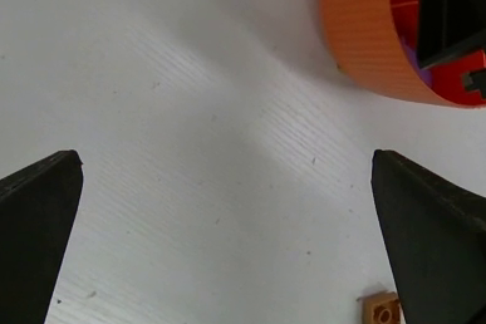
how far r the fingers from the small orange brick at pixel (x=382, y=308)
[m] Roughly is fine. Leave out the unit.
0.33
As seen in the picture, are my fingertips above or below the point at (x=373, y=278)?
above
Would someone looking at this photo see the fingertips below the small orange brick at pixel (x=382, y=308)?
no
